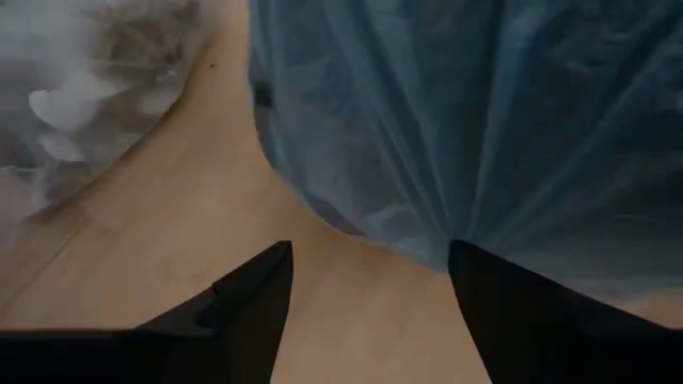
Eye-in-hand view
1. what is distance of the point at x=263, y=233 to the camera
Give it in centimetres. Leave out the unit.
31.1
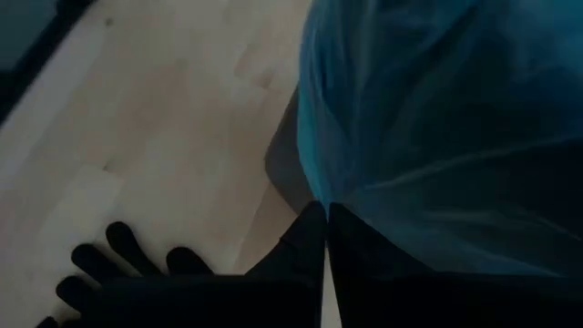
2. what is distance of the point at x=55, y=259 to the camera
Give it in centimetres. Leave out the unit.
28.5
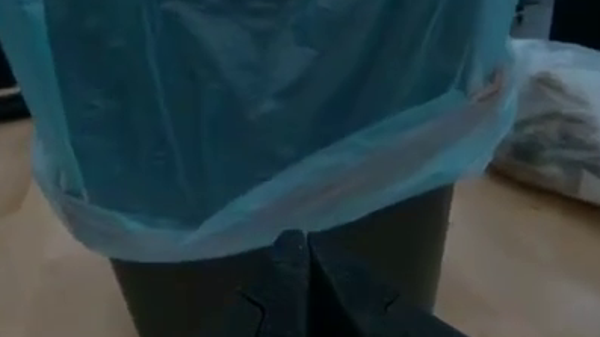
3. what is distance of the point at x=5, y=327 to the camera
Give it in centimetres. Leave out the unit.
30.2
